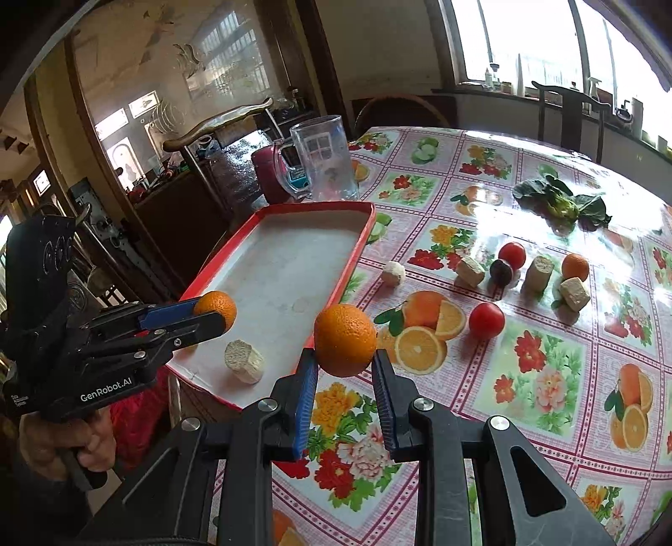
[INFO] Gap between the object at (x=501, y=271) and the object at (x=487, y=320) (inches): 2.0
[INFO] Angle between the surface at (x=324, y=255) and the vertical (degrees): 90
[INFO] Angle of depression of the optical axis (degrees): 42
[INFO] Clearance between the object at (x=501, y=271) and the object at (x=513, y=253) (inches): 0.4
